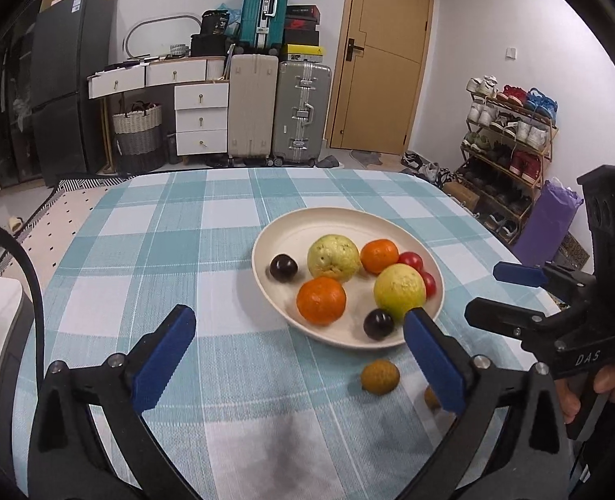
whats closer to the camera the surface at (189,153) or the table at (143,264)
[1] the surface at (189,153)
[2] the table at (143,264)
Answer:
[2] the table at (143,264)
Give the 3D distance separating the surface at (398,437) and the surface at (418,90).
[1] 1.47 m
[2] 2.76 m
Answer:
[2] 2.76 m
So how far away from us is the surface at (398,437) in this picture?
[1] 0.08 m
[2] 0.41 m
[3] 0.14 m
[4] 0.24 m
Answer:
[3] 0.14 m
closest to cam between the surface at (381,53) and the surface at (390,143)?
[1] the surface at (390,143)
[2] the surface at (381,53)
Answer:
[2] the surface at (381,53)
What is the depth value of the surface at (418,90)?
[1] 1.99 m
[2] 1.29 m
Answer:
[1] 1.99 m
